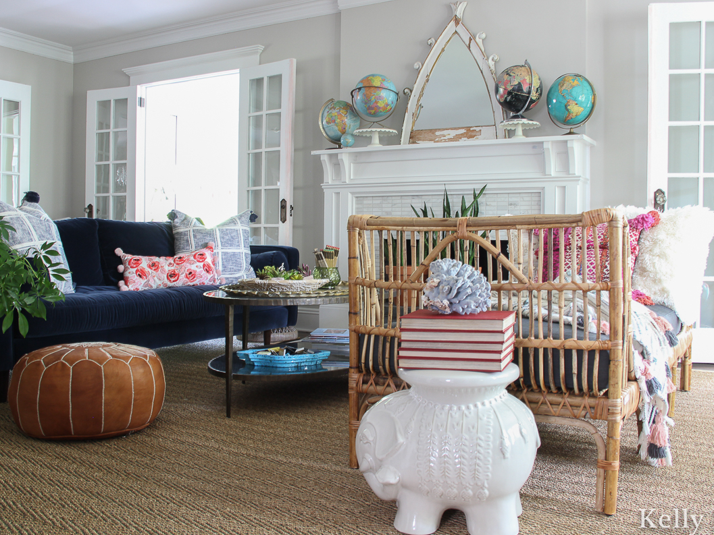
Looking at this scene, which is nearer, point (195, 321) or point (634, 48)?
point (195, 321)

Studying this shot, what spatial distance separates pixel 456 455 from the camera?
4.23 feet

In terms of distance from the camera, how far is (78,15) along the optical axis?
5243 millimetres

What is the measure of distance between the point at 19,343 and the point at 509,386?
195 cm

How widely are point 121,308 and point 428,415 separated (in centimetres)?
190

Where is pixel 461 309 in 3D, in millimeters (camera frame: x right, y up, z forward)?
(232, -93, 1354)

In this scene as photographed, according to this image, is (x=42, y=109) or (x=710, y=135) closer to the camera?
(x=710, y=135)

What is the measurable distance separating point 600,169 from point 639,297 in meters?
1.84

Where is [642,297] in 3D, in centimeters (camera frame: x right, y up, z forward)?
(110, -12, 233)

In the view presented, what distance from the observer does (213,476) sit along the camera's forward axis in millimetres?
1717

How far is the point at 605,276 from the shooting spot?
2431 mm

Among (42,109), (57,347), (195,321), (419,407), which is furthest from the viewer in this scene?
(42,109)

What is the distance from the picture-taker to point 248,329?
2.94 metres

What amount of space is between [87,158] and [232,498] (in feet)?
16.8

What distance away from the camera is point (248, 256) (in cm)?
386

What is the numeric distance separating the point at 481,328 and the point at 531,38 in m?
3.23

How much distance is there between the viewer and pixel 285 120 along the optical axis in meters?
4.83

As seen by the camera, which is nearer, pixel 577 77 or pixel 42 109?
pixel 577 77

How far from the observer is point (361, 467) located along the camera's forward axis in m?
1.42

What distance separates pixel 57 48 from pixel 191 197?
205 centimetres

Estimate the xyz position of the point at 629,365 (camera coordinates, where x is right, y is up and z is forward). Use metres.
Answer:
(0.72, -0.26, 1.61)

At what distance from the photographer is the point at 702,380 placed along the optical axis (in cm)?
306

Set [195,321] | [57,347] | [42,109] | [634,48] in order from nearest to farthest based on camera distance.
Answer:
[57,347] < [195,321] < [634,48] < [42,109]
